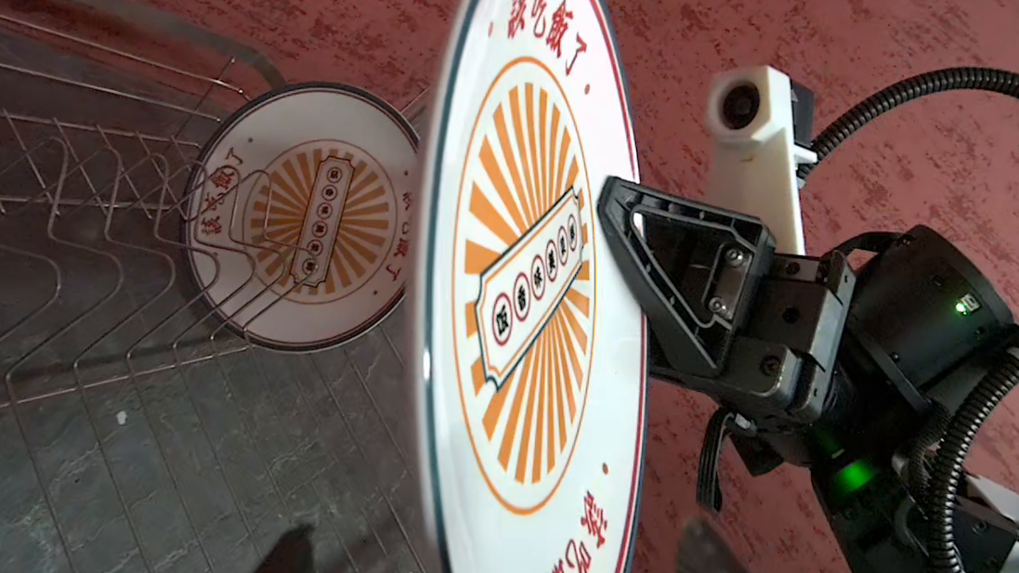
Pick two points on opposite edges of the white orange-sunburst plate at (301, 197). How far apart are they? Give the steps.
Physical span ≈ 17.8 cm
Edges: (288, 349), (310, 83)
Span in pixels = sqrt((310 - 288)^2 + (349 - 83)^2) = 267 px
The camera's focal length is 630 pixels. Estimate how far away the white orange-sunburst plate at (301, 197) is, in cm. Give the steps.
Distance = focal length * physical span / span in pixels = 630 * 17.8 / 267 = 42.0 cm
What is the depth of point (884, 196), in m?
0.68
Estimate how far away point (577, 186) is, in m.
0.21
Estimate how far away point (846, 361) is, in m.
0.30
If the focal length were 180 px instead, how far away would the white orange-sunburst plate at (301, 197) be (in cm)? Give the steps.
Distance = focal length * physical span / span in pixels = 180 * 17.8 / 267 = 12.0 cm
